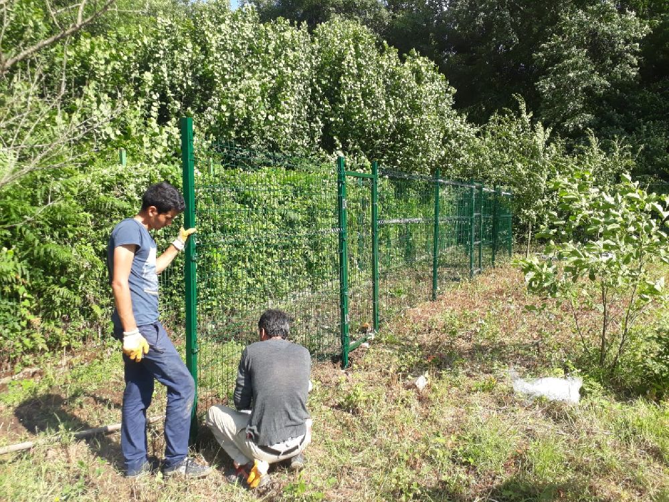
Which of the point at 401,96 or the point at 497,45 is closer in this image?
the point at 401,96

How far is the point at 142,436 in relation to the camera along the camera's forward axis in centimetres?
296

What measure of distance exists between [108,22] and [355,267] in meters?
10.7

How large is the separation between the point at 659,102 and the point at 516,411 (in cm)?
1932

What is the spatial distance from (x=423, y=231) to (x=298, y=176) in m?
3.27

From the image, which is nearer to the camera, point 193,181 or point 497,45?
point 193,181

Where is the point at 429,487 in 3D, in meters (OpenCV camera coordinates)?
(0.60, 1.49, 2.98)

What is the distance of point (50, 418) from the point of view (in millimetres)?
3664

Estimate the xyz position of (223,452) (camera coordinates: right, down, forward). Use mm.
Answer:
(-791, 1433, 3359)

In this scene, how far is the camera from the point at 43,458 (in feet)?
10.1

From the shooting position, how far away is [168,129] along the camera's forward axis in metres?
6.21

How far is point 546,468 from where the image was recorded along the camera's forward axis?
10.0 feet

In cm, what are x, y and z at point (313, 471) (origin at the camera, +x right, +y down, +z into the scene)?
(-14, 147, 315)

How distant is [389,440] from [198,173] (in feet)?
7.95

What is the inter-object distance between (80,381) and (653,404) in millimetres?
4886

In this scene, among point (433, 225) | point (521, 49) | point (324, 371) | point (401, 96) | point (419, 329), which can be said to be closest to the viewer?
point (324, 371)

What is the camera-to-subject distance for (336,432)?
12.0 ft

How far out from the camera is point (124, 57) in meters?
10.1

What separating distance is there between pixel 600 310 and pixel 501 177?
861 centimetres

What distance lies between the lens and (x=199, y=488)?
2.92 metres

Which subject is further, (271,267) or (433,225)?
(433,225)

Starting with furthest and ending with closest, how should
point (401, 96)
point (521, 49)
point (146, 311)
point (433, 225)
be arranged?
point (521, 49) > point (401, 96) > point (433, 225) > point (146, 311)

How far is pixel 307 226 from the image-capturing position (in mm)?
4457
